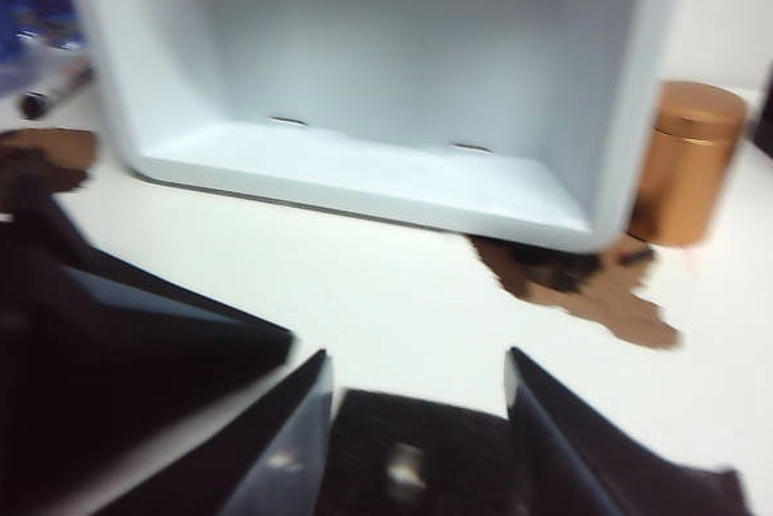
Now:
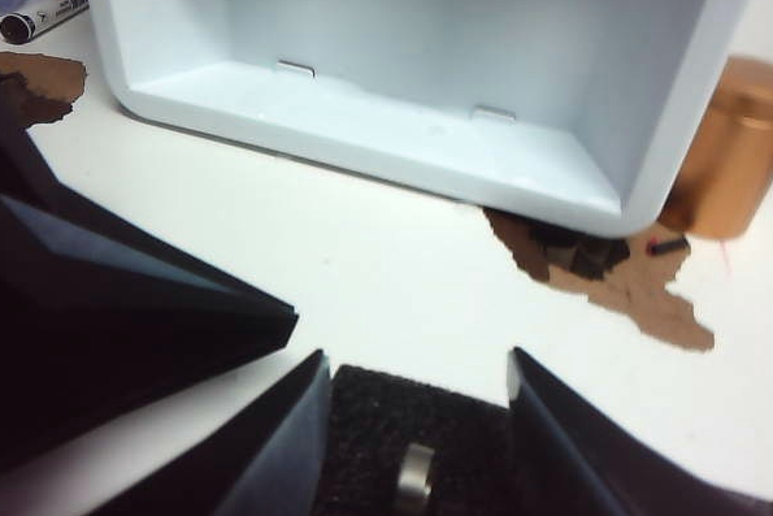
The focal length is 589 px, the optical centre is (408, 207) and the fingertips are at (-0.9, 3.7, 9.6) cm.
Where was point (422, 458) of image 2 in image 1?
[413, 457]
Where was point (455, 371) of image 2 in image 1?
[449, 385]
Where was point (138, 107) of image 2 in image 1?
[150, 170]
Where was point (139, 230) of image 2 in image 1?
[164, 281]
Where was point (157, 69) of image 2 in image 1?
[164, 135]
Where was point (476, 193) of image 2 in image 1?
[460, 223]
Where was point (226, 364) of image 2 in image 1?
[240, 382]
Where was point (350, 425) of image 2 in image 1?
[353, 438]
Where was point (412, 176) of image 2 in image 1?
[401, 212]
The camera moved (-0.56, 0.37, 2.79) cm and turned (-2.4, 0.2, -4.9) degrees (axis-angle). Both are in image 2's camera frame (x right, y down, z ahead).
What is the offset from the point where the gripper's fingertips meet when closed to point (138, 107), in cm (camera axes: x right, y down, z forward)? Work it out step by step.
In image 1: (150, 170)
Lens distortion: small
Without the rotation = (150, 170) rotated by (2.4, -0.2, 4.9) degrees = (152, 123)
Disparity in y = 123 - 107 = 16 px
Pixels from centre = 123 - 207 = -84 px
Depth = (focal length * move down - pixels from centre * move ahead) / disparity = (589 * 0.37 - (-84) * 2.79) / 16 = (217.93 - (-234.36)) / 16 = 452.29 / 16 = 28.3 cm
Right of the camera = (x - centre x) * depth / focal length = (138 - 408) * 28.3 / 589 = -13.0 cm
Down from the camera = (y - centre y) * depth / focal length = (107 - 207) * 28.3 / 589 = -4.8 cm
Offset = (right, down, depth) - fingertips = (-13.0, -4.8, 28.3) - (-0.9, 3.7, 9.6) = (-12.1, -8.5, 18.7) cm
Would closing now pinch that exact spot? no
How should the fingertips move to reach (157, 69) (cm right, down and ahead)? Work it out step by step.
In image 1: (164, 135)
Lens distortion: small
Without the rotation = (164, 135) rotated by (2.4, -0.2, 4.9) degrees = (168, 89)
Disparity in y = 89 - 69 = 20 px
Pixels from centre = 89 - 207 = -118 px
Depth = (focal length * move down - pixels from centre * move ahead) / disparity = (589 * 0.37 - (-118) * 2.79) / 20 = (217.93 - (-329.22)) / 20 = 547.15 / 20 = 27.4 cm
Right of the camera = (x - centre x) * depth / focal length = (157 - 408) * 27.4 / 589 = -11.7 cm
Down from the camera = (y - centre y) * depth / focal length = (69 - 207) * 27.4 / 589 = -6.4 cm
Offset = (right, down, depth) - fingertips = (-11.7, -6.4, 27.4) - (-0.9, 3.7, 9.6) = (-10.8, -10.1, 17.8) cm
Would closing now pinch that exact spot? no
